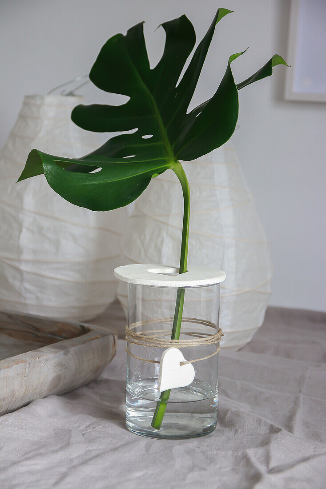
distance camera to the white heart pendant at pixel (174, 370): 83.8 cm
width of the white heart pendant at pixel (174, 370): 4.7 cm
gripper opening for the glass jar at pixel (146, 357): 10.9 cm
